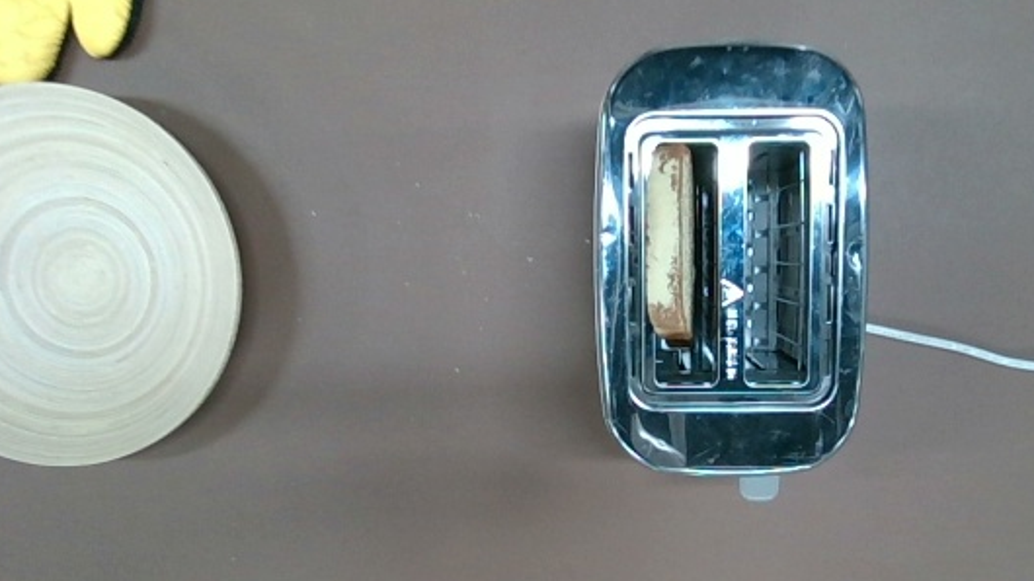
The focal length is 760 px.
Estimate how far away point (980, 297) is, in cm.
60.1
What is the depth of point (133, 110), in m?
0.58
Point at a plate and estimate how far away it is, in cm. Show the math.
Position in the image: (110, 289)
Edges: (110, 98), (110, 459)
Size in the image = 459 - 98 = 361 px
Actual size ~ 28.9 cm
Distance from the camera = focal length * actual size / size in the image = 760 * 28.9 / 361 = 60.8 cm
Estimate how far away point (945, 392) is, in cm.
61.0
